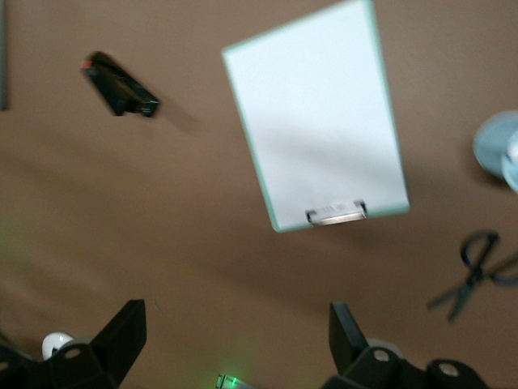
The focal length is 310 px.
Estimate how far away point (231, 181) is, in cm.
55.2
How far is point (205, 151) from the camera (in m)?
0.55
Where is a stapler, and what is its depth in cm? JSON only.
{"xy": [120, 84], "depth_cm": 51.3}
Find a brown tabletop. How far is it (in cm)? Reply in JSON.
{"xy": [202, 243], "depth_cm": 60.5}
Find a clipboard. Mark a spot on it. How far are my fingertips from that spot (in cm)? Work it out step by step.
Where the fingertips would meet: at (240, 310), depth ≈ 16.4 cm
Clipboard: at (316, 112), depth ≈ 47.9 cm
Ahead = object depth − fingertip depth = 47.9 − 16.4 = 31.5 cm
Right of the fingertips ≈ 9.6 cm
Down from the fingertips ≈ -18.8 cm
Total distance = √(ahead² + right² + down²) = √(31.5² + 9.6² + (-18.8)²) = 37.9 cm
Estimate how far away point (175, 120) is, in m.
0.55
